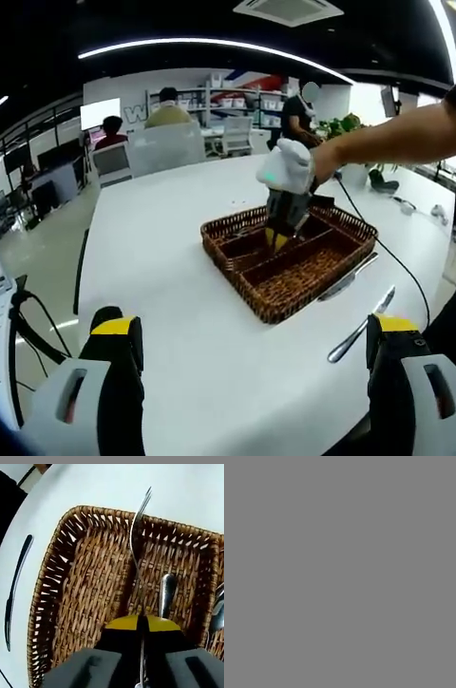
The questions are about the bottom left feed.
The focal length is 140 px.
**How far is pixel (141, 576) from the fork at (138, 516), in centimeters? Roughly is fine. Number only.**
7

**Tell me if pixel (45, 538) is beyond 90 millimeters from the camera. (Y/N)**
Y

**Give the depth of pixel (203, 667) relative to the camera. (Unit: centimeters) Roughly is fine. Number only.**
5

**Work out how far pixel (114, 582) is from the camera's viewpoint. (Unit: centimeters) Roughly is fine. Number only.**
17

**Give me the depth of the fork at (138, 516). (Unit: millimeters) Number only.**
126

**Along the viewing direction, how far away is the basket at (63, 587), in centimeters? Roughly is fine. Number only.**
18

